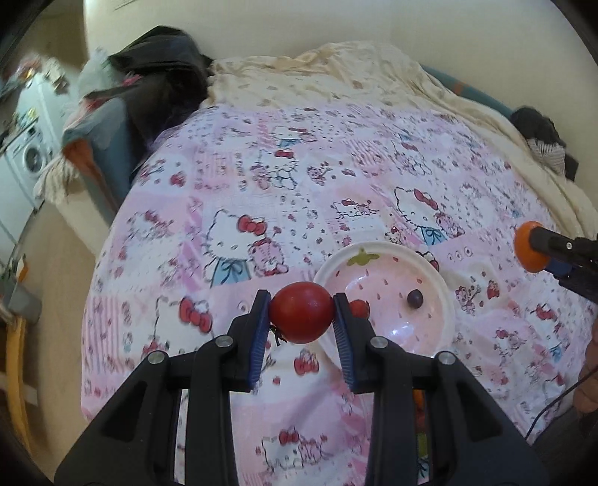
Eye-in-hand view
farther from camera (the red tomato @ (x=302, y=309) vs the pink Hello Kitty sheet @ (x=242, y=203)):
The pink Hello Kitty sheet
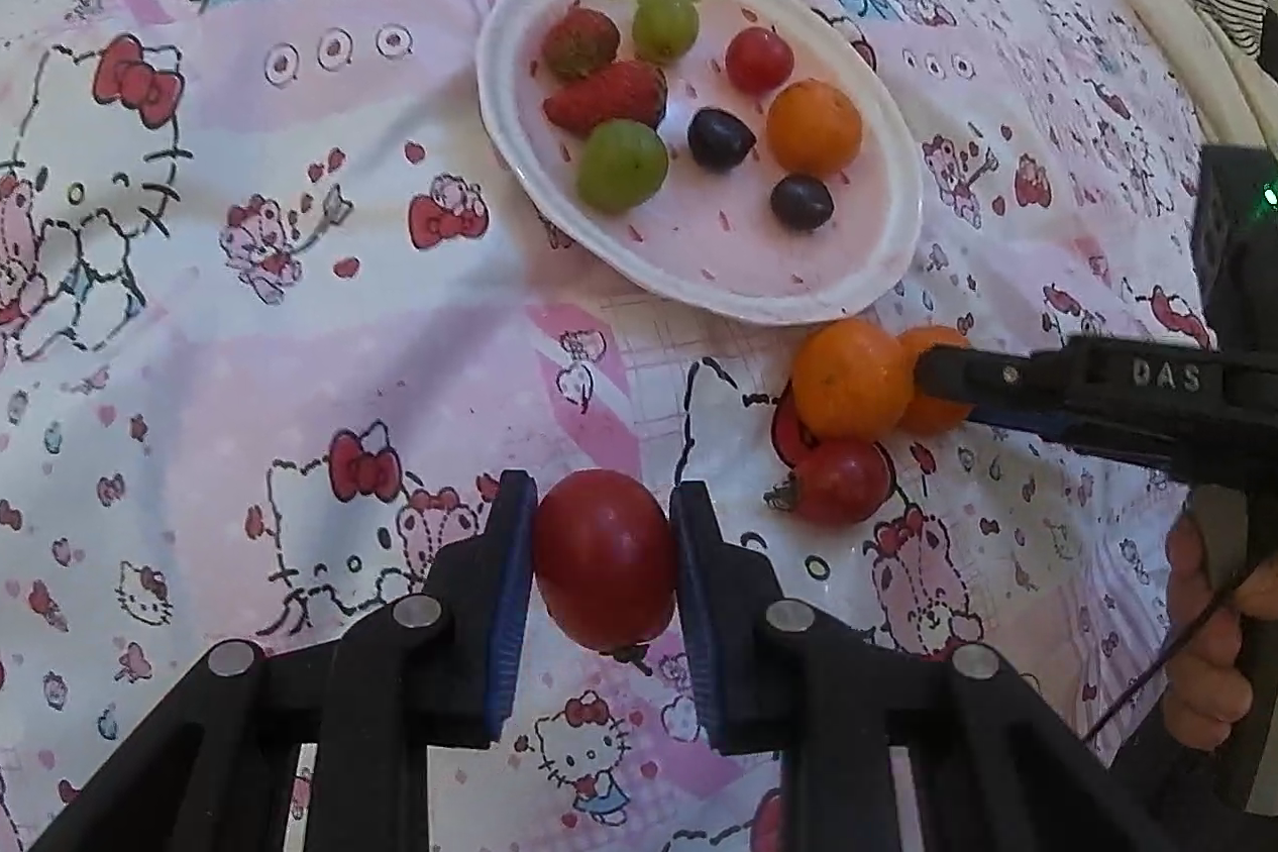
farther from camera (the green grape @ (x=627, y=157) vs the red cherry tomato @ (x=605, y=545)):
The green grape
